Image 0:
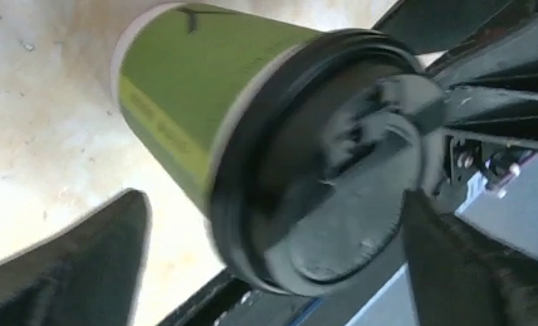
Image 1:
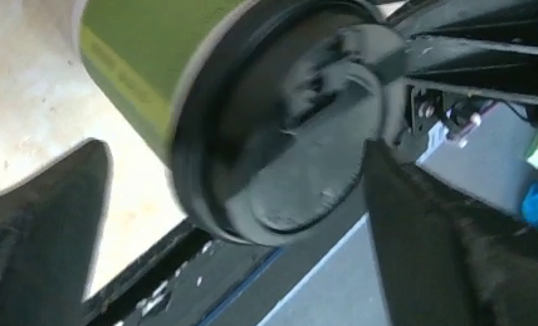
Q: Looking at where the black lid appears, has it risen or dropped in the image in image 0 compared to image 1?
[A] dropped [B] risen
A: A
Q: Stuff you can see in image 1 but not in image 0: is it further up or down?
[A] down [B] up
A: A
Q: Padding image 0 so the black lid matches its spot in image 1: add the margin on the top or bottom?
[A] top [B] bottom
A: B
